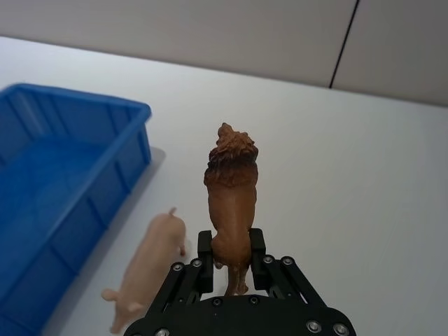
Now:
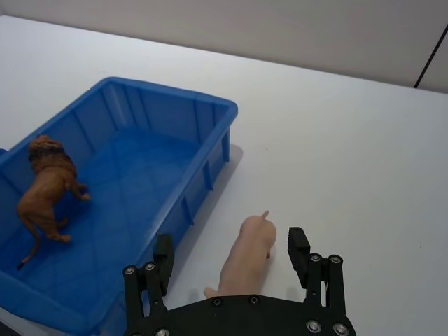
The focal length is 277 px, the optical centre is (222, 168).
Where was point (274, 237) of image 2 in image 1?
[183, 233]
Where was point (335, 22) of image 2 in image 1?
[252, 29]
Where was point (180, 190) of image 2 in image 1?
[80, 193]
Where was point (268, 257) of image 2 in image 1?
[183, 254]
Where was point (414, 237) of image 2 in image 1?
[320, 222]
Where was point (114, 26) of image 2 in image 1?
[36, 33]
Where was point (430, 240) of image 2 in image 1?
[334, 223]
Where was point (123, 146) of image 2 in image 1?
[38, 156]
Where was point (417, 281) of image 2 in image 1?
[320, 261]
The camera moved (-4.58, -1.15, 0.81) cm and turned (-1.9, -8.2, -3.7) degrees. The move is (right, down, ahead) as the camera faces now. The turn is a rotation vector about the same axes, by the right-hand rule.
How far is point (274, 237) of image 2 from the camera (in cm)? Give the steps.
In image 1: (183, 233)
Lens distortion: small
Without the rotation = (183, 233) rotated by (1.9, 8.2, 3.7) degrees = (219, 221)
Parallax in x = 219 - 274 = -55 px
Pixels from centre = 219 - 222 = -3 px
Depth = (focal length · move right - pixels from centre · move ahead) / parallax = (277 · (-4.58) - (-3) · 0.81) / (-55) = (-1268.66 - (-2.43)) / (-55) = -1266.23 / (-55) = 23.0 cm
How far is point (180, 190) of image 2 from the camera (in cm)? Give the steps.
In image 1: (80, 193)
Lens distortion: small
Without the rotation = (80, 193) rotated by (1.9, 8.2, 3.7) degrees = (126, 175)
Parallax in x = 126 - 180 = -54 px
Pixels from centre = 126 - 222 = -96 px
Depth = (focal length · move right - pixels from centre · move ahead) / parallax = (277 · (-4.58) - (-96) · 0.81) / (-54) = (-1268.66 - (-77.76)) / (-54) = -1190.9 / (-54) = 22.1 cm
